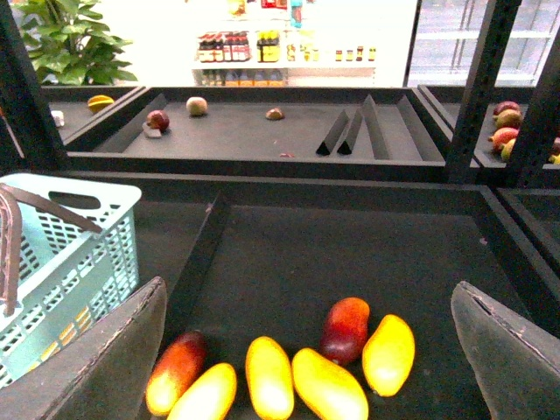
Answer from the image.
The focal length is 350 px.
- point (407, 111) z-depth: 56 in
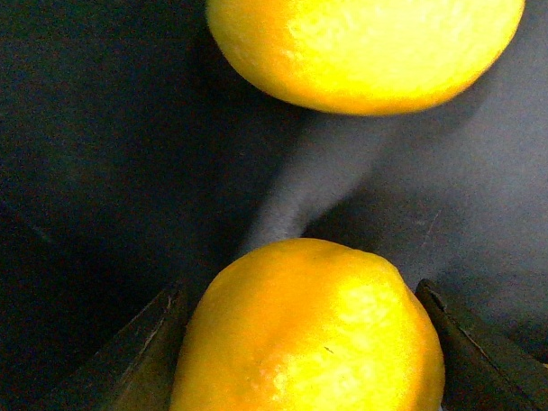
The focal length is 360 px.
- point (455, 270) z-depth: 4 in
